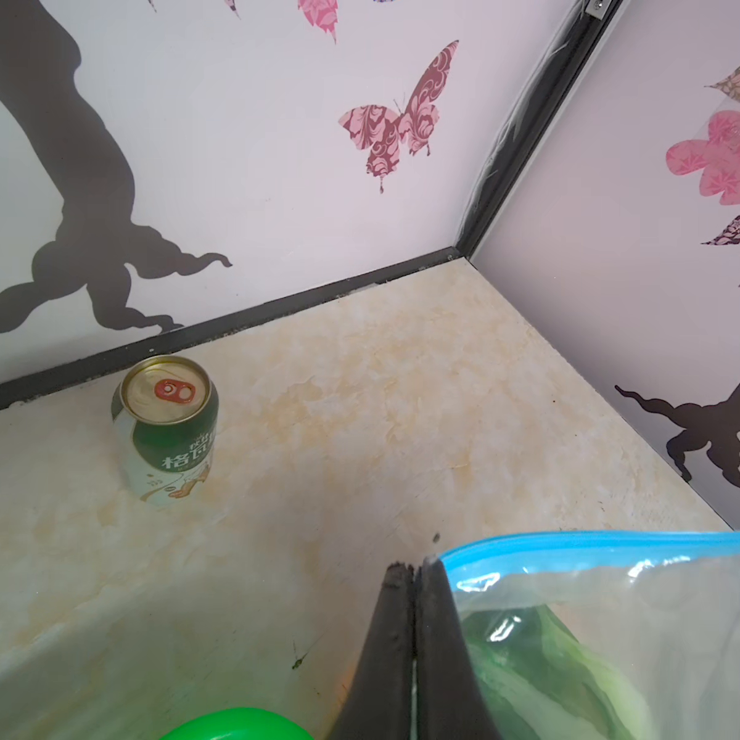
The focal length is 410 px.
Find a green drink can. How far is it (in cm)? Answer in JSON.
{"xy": [166, 394], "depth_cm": 28.0}
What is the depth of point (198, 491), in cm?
35.7
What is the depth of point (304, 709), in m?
0.30
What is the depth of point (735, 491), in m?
0.66
